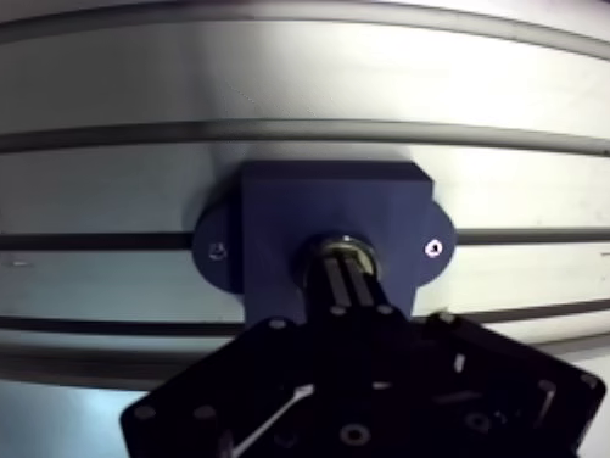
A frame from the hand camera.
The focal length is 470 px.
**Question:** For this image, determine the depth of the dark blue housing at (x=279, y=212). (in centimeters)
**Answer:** 17.8

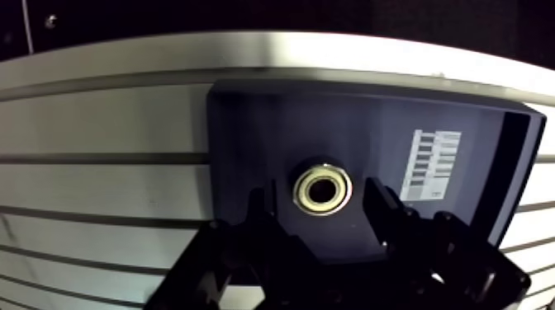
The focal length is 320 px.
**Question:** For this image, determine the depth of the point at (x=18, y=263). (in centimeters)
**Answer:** 23.7

